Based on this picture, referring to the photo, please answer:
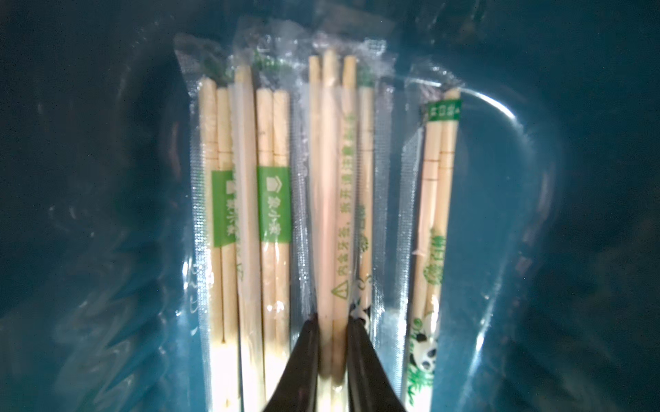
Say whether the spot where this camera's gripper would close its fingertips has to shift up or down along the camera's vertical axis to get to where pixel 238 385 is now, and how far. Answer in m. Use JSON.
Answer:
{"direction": "down", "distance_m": 0.024}

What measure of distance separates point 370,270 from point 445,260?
0.030 metres

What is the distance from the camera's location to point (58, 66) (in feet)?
0.210

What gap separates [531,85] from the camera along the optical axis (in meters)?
0.075

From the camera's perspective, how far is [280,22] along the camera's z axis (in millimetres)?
75

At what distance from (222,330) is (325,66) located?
0.103m

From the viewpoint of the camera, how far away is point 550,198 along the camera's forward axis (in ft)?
0.274

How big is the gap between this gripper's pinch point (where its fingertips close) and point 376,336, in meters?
0.022

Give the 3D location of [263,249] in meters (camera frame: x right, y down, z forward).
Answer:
(-0.026, 0.017, 0.089)

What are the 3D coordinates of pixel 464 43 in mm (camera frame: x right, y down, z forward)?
(42, -47, 72)

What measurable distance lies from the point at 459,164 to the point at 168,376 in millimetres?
154

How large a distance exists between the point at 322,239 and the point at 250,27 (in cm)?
7.0

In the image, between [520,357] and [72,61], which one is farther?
[520,357]

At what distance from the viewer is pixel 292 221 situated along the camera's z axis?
0.089 m

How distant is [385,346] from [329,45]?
0.378 feet

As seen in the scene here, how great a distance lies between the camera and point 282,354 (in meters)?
0.095

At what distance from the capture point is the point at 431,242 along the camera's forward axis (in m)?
0.086

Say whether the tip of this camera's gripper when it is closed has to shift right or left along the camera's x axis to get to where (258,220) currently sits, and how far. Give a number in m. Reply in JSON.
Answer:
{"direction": "left", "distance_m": 0.027}

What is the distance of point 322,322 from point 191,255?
2.41 inches

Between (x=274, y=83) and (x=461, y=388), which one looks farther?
(x=461, y=388)

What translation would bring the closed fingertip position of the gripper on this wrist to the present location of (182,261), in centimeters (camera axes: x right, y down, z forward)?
(-6.3, -2.7, 0.4)

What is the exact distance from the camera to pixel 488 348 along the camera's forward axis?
0.100 meters

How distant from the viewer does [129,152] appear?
0.271ft

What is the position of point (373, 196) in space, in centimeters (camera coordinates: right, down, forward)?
(1.7, -0.2, 9.1)
